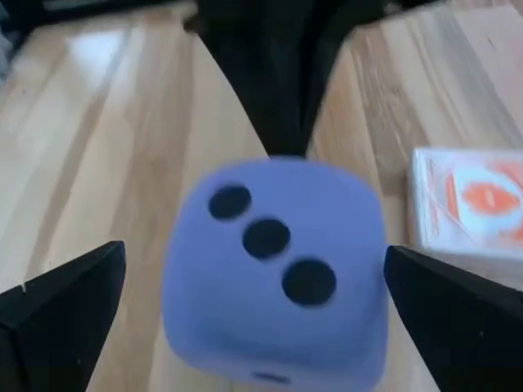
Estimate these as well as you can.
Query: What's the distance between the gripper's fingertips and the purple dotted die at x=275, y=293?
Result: The straight-line distance between the gripper tips and the purple dotted die at x=275, y=293 is 0.014 m.
